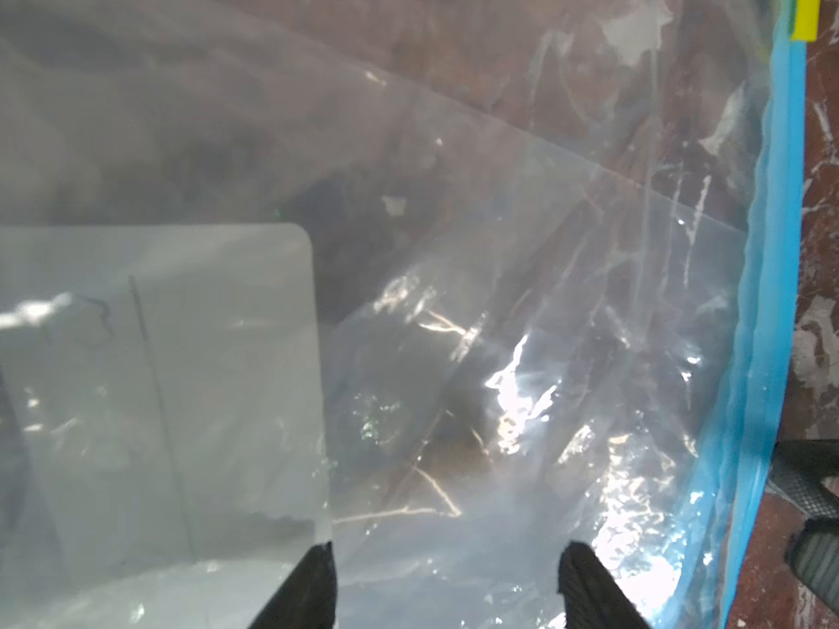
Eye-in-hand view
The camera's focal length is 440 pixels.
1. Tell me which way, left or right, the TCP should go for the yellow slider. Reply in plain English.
That's right.
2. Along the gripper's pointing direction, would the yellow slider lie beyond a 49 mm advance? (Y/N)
Y
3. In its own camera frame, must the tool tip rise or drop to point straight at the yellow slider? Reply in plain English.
Move up in the image.
